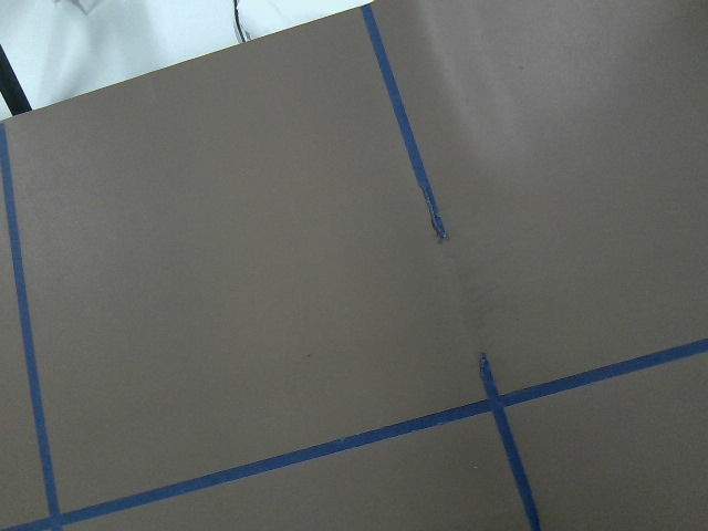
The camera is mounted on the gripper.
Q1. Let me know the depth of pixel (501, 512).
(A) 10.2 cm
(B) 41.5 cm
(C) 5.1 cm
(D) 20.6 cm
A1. B

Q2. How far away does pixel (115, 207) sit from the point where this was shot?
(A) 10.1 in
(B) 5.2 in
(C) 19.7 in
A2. C

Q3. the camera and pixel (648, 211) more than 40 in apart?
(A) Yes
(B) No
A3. B

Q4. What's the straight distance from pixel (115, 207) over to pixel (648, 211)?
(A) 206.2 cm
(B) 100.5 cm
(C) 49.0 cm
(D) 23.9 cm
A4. C

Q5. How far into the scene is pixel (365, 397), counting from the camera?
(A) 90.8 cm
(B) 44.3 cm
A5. B

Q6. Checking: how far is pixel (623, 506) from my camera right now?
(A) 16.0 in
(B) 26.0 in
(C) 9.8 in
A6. A

